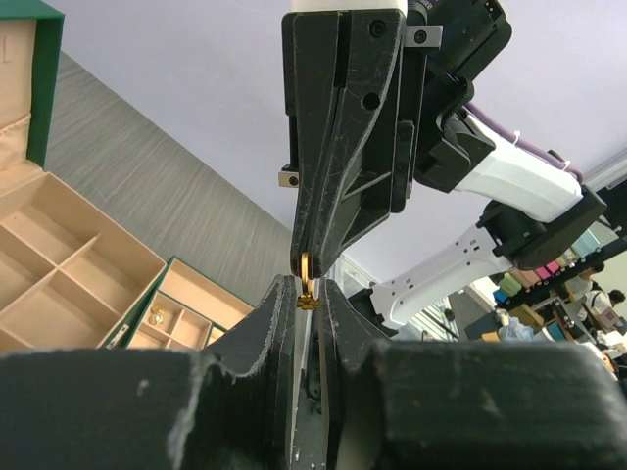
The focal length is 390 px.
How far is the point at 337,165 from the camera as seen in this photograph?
16.5 cm

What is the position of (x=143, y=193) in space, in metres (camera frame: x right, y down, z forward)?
(-0.263, -0.067, 0.588)

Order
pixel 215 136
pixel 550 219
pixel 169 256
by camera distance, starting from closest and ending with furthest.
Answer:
pixel 550 219, pixel 169 256, pixel 215 136

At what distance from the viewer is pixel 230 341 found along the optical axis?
0.082 meters

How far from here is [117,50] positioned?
0.676 m

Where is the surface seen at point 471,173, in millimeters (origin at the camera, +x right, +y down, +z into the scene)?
(147, -59, 359)

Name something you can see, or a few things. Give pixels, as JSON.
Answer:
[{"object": "small gold ring", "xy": [306, 283]}]

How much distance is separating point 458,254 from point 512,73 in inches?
14.50

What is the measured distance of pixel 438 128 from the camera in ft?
0.939

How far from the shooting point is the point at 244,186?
2.683ft

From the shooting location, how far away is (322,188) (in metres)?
0.163

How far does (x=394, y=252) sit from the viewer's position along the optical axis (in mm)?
923

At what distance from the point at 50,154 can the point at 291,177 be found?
1.453 ft

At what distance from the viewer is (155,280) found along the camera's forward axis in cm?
44.2

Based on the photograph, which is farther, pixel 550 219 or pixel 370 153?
pixel 550 219

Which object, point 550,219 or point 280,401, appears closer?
point 280,401

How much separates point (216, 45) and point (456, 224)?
612 millimetres

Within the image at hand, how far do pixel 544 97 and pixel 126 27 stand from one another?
2.447ft
